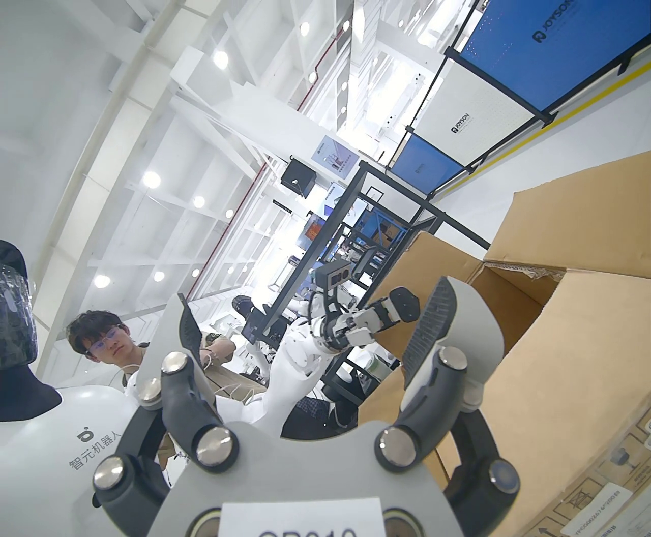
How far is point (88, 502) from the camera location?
28.2 centimetres

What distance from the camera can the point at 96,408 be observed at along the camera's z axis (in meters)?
0.37

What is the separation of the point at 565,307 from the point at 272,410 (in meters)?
0.54

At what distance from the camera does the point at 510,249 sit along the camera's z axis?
0.34m

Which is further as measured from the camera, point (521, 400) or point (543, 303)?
point (543, 303)

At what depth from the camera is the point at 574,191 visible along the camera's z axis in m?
0.26

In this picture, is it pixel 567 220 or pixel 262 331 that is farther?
pixel 262 331

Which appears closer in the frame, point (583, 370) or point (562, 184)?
point (583, 370)

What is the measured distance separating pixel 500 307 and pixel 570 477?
27.4 centimetres

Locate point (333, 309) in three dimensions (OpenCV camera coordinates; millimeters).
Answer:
(31, 71, 448)

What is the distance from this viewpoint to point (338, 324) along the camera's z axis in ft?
1.37

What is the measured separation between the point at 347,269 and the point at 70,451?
17.87 inches

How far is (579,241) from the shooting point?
0.768ft

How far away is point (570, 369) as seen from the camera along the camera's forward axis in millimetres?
178

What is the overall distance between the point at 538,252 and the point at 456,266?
11.6 centimetres

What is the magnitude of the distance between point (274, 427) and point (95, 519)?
1.093ft

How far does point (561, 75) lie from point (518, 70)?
31.0 cm

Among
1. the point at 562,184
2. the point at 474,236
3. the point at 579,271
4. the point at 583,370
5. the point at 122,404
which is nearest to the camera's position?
the point at 583,370

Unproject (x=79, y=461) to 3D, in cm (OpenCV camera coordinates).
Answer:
(-30.3, 24.4, 29.9)

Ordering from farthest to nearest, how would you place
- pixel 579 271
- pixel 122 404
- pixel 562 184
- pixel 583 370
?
pixel 122 404 > pixel 562 184 > pixel 579 271 > pixel 583 370

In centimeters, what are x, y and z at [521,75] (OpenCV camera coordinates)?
(168.2, -160.9, 178.9)

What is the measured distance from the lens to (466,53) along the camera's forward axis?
6.290ft

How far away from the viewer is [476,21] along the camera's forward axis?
5.419 feet
